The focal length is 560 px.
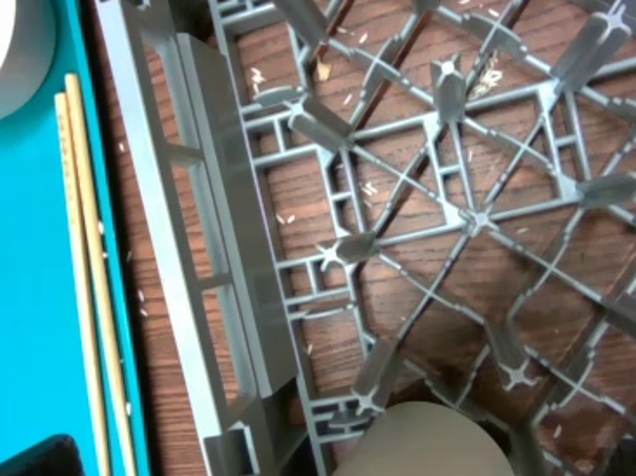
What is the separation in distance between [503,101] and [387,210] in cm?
7.1

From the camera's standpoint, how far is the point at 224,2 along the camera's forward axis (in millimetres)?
273

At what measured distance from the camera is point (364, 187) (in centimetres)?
27.3

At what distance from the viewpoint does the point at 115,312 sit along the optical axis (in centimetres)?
31.4

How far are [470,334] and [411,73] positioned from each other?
0.415 ft

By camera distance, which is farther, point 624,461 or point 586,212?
point 586,212

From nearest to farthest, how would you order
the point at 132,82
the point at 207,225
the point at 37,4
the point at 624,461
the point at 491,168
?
the point at 624,461 → the point at 132,82 → the point at 207,225 → the point at 491,168 → the point at 37,4

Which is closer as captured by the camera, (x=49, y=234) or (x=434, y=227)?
(x=434, y=227)

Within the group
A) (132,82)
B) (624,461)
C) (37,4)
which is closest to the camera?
(624,461)

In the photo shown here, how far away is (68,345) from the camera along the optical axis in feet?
1.06

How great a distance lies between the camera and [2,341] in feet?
1.10

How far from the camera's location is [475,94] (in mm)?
258

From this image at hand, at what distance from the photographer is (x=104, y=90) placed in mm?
315

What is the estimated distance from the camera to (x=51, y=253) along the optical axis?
1.068ft

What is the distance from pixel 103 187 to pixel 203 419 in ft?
0.52

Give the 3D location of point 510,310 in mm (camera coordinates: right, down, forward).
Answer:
(90, 34, 259)

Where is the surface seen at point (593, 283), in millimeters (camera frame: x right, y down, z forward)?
(127, 21, 253)

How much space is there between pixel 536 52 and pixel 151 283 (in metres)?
0.23

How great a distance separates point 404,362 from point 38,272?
8.44 inches

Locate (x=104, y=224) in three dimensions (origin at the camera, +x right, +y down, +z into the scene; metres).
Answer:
(-0.114, -0.007, 0.306)

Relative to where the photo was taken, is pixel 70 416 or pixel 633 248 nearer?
pixel 633 248

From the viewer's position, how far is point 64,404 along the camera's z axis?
0.33 metres

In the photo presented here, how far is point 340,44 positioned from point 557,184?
11.7cm
